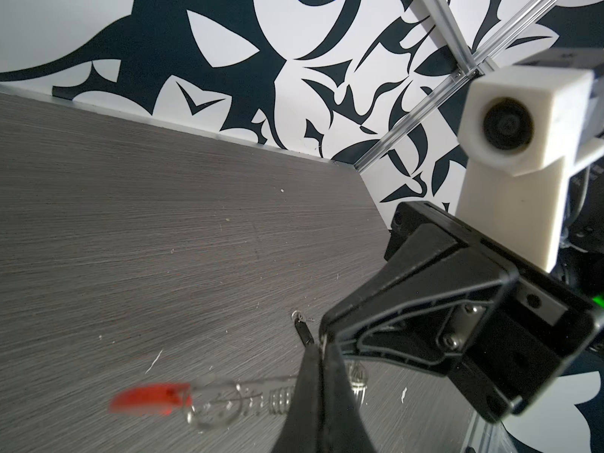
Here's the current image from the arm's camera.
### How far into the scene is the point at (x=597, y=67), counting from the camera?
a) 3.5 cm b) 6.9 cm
b)

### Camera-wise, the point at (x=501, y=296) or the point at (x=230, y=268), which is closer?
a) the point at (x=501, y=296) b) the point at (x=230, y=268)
a)

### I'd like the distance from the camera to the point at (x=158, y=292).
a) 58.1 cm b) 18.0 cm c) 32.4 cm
c)

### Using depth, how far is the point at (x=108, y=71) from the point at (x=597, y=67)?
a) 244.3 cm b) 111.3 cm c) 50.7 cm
c)

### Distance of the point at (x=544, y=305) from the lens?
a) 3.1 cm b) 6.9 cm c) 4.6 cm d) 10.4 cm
d)

